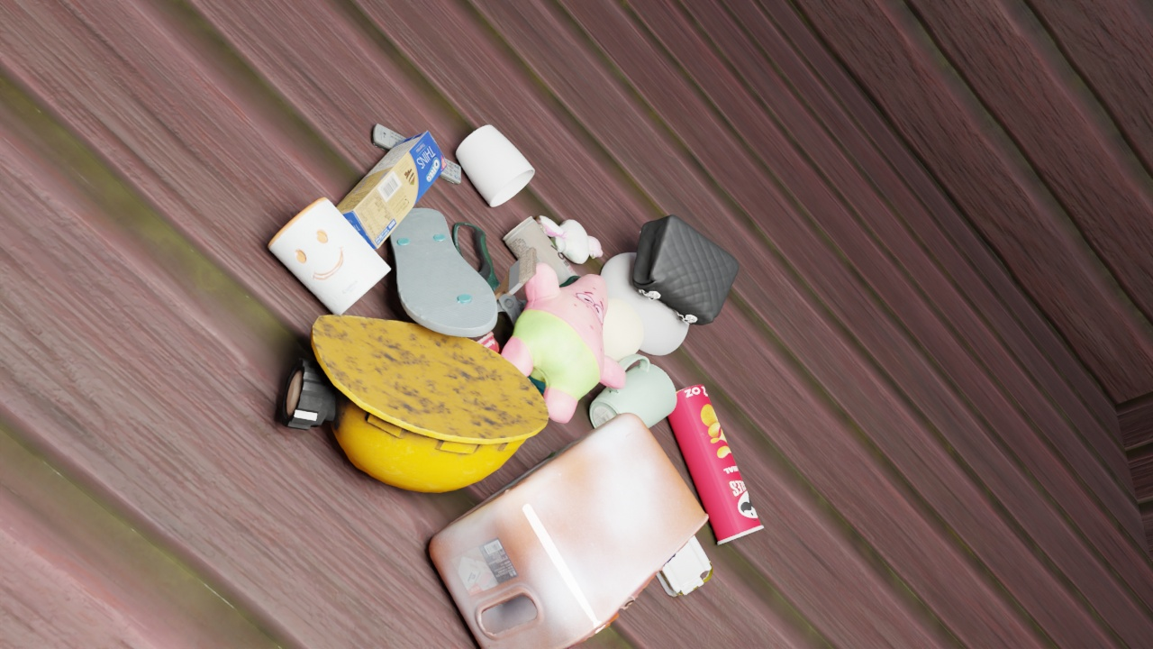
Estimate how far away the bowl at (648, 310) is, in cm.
129.6
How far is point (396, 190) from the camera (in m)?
0.986
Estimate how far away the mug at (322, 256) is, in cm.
90.1
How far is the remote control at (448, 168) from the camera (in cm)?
112.1
